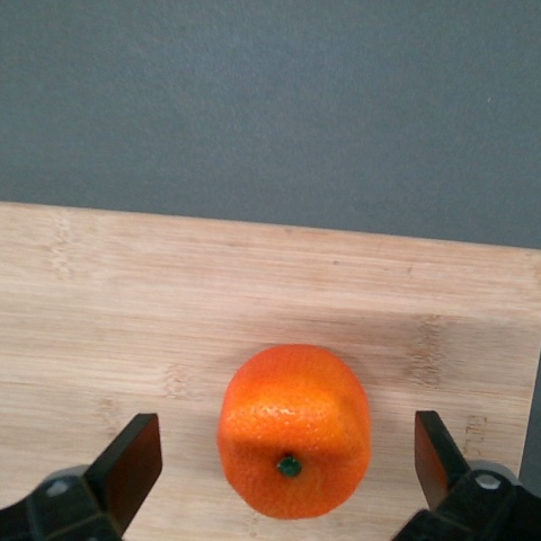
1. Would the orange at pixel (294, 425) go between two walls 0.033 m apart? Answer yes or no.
no
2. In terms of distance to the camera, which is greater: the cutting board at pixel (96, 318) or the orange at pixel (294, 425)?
cutting board
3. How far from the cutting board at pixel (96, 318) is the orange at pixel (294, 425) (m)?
0.121
